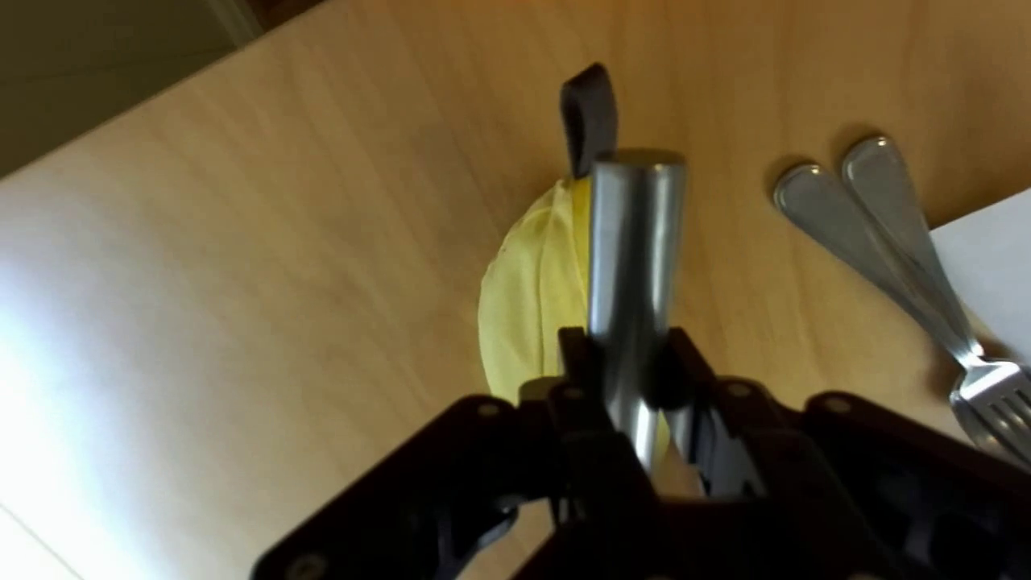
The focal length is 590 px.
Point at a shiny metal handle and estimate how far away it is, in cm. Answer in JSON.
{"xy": [639, 176], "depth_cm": 13.6}
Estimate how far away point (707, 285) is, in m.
0.287
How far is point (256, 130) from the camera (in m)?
0.268
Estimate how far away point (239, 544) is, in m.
0.414
